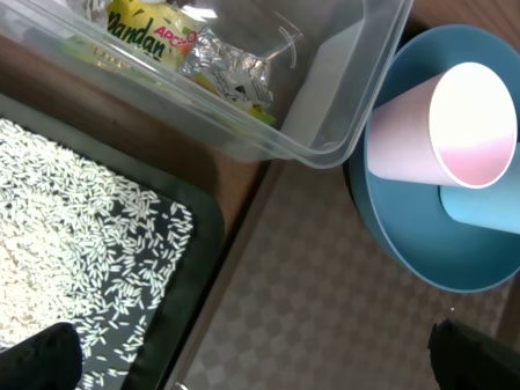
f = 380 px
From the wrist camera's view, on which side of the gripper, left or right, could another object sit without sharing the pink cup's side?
Left.
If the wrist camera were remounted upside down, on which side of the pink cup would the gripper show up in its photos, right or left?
Right.
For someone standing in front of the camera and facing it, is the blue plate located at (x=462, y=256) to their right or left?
Left.
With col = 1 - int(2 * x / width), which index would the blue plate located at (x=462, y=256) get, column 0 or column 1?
Column 0.
